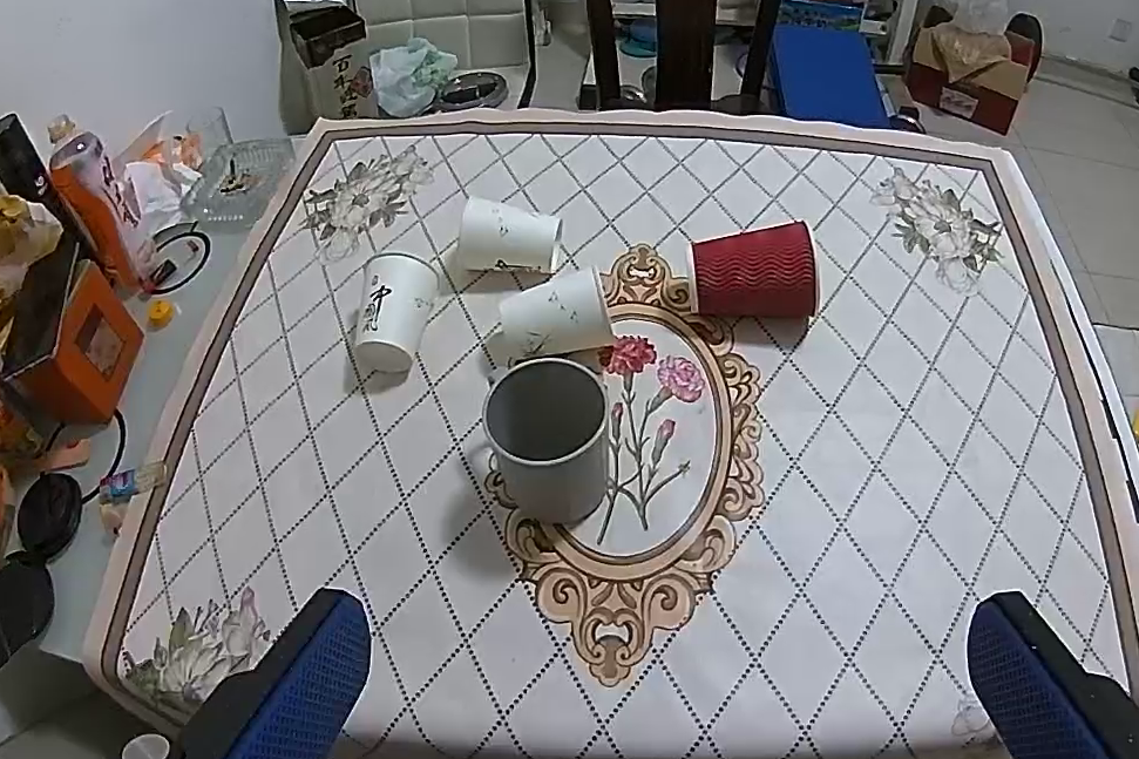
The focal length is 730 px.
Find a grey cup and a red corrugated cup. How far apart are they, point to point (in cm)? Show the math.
Grey cup: pixel (544, 411), depth ≈ 49.9 cm
Red corrugated cup: pixel (760, 273), depth ≈ 59.2 cm
Difference across the image ≈ 19.7 cm
Depth difference = 59.2 − 49.9 = 9.3 cm
Total distance = √(difference across the image² + depth difference²) = √(19.7² + 9.3²) = 21.8 cm
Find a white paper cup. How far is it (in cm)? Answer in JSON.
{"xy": [401, 284], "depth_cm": 57.9}
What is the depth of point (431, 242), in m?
0.691
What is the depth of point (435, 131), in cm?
80.5
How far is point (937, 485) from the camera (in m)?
0.549
